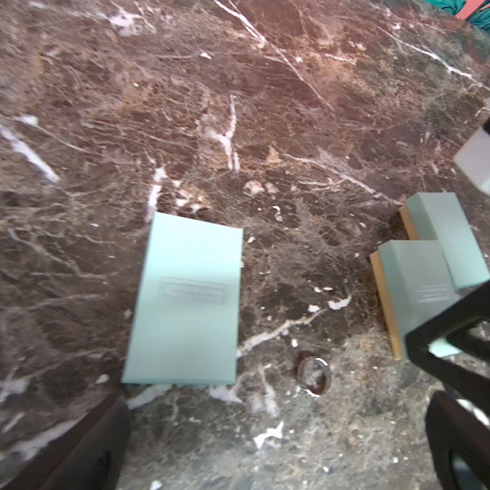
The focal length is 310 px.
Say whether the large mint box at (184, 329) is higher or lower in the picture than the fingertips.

Higher

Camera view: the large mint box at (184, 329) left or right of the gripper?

Left

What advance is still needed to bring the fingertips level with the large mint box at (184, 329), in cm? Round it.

5 centimeters

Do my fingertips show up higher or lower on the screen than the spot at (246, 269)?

Lower

